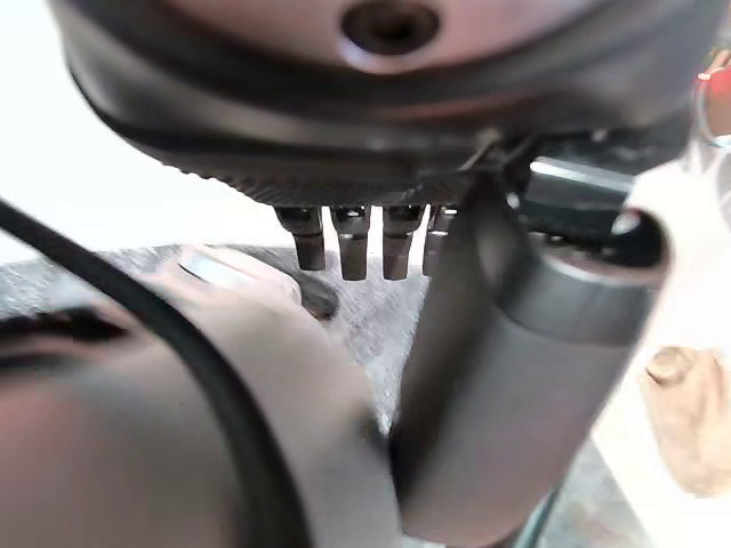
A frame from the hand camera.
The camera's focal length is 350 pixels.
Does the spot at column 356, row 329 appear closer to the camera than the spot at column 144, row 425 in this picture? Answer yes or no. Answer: no
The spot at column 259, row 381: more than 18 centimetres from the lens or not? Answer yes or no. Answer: no
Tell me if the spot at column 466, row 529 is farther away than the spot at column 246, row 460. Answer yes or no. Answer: yes
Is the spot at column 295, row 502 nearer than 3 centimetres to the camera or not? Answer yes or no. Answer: no
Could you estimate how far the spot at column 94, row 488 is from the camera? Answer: 5.3 centimetres
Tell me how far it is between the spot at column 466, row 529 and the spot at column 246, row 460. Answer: 6.2 centimetres
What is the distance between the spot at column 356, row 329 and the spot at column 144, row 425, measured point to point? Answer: 59.6 centimetres
